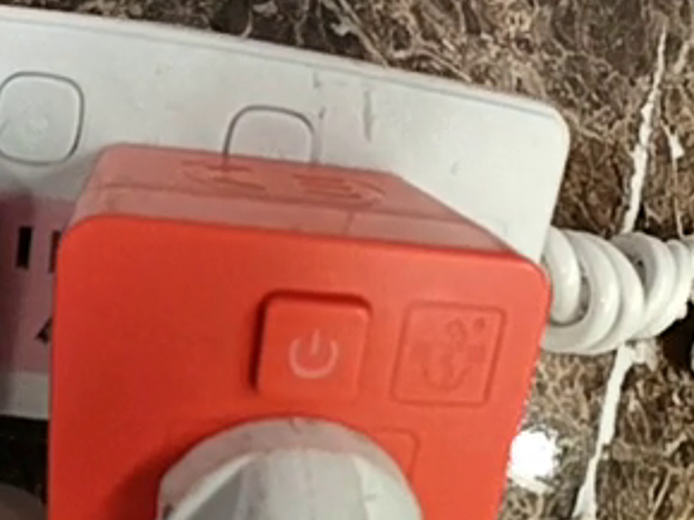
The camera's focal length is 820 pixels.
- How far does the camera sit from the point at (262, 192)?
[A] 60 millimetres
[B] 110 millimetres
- [B] 110 millimetres
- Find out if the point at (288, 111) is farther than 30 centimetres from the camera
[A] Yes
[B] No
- [B] No
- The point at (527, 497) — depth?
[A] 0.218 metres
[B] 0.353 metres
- [A] 0.218 metres
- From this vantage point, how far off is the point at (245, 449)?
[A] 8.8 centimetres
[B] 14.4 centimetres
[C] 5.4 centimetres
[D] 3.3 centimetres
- [A] 8.8 centimetres
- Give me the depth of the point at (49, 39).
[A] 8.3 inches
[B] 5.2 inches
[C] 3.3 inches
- [B] 5.2 inches
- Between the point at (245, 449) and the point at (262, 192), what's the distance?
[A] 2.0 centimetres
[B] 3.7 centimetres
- [B] 3.7 centimetres
